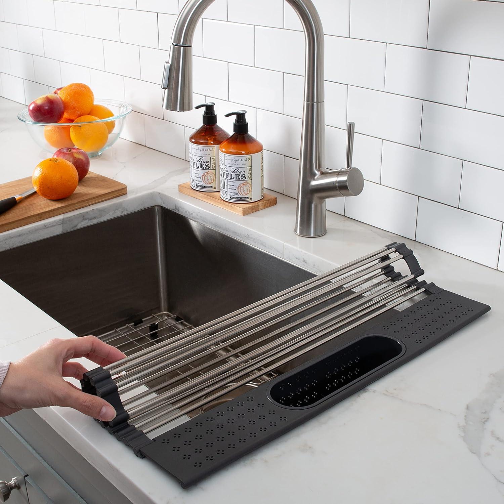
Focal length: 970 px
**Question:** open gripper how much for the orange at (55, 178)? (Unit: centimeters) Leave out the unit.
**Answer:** 7.9

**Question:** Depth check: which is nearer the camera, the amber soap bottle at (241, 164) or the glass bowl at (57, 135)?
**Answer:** amber soap bottle

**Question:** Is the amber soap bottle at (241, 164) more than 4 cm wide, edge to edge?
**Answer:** yes

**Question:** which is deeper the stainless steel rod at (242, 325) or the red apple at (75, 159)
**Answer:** red apple

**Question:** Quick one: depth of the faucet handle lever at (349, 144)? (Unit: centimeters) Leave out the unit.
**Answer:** 162.5

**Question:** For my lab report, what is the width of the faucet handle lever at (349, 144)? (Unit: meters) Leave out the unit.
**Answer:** 0.010

